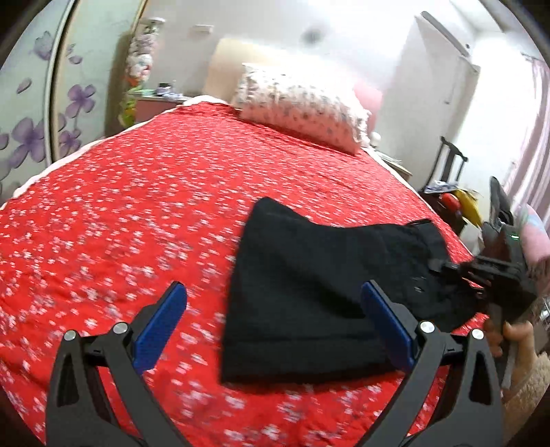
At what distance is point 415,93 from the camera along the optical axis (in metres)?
1.505

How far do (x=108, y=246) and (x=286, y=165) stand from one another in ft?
1.773

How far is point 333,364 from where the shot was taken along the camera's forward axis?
0.155m

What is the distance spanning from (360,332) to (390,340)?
142 millimetres

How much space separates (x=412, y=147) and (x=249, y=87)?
1.844 m

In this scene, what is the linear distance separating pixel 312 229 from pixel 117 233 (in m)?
0.274

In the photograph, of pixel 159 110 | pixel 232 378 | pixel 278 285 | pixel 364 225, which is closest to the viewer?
pixel 232 378

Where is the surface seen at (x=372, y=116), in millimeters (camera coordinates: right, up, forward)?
(883, 982, 1581)

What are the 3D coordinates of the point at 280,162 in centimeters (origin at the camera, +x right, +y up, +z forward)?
(1.9, 19.4, 63.9)

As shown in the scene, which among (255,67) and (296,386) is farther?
(255,67)

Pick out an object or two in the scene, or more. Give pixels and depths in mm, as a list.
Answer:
- flowered pillow (303,106): 962 mm
- folded black pants (319,289): 224 mm
- red flowered bedspread (137,213): 269 mm

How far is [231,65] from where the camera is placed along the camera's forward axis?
130.1 cm

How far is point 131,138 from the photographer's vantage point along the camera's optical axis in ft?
1.519

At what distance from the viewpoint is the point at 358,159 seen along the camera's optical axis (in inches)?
42.85

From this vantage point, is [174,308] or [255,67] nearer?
[174,308]

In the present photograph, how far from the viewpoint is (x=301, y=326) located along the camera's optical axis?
0.190 m

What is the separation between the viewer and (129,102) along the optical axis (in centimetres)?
123.7

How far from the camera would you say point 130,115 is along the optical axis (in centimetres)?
129.4
